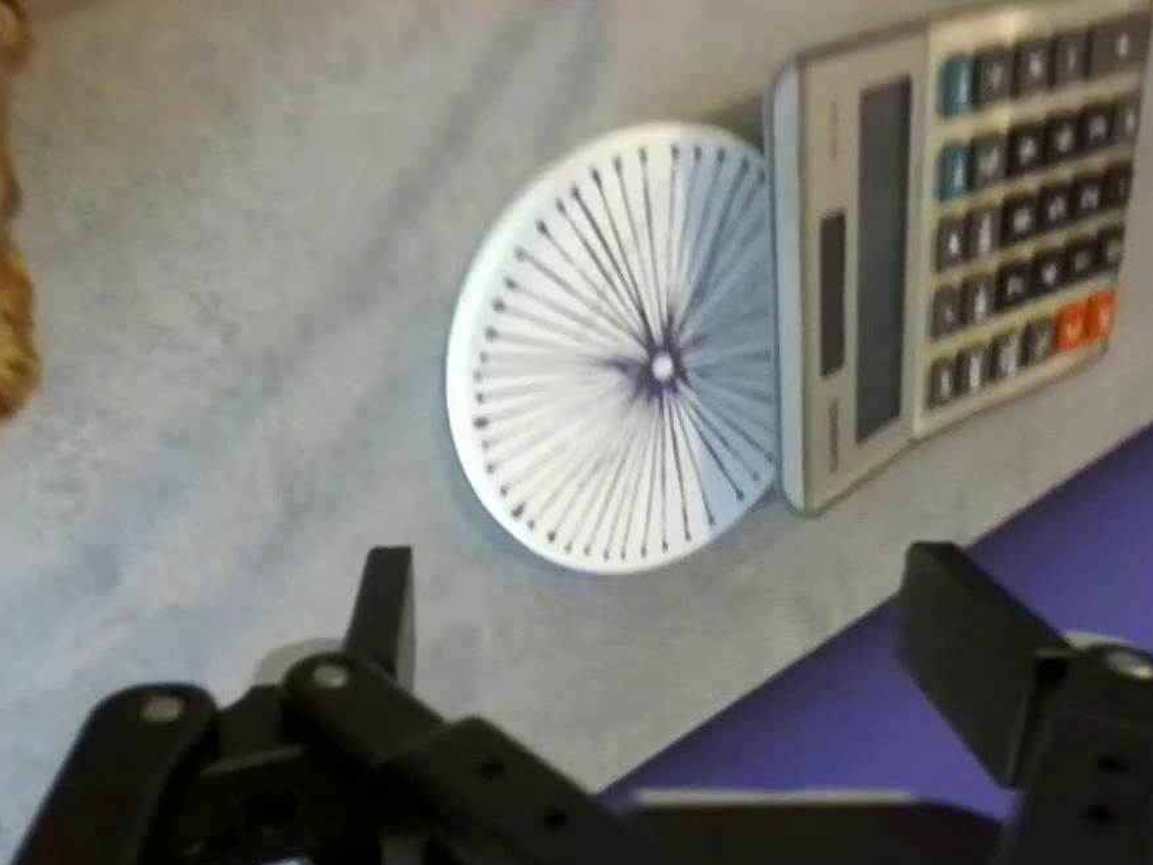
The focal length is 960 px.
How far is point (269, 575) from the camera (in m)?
0.205
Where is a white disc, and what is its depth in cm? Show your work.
Position in the image: (613, 380)
Endpoints: (602, 138), (618, 572)
Size in the image = √((618 − 602)² + (572 − 138)²) = 434 px
Real size ≈ 10.2 cm
Distance from the camera = focal length × real size ÷ size in the image = 960 × 10.2 ÷ 434 = 22.6 cm
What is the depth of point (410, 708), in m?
0.108
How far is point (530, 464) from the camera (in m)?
0.217
